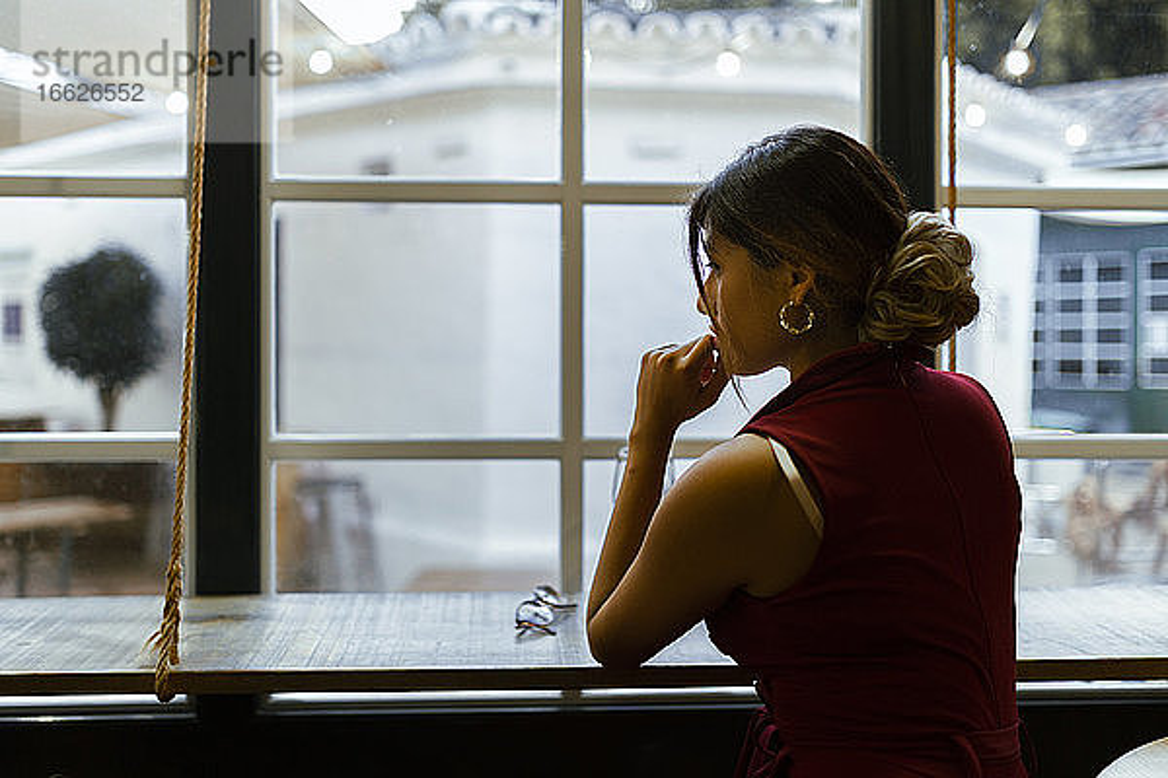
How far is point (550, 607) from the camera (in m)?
1.883
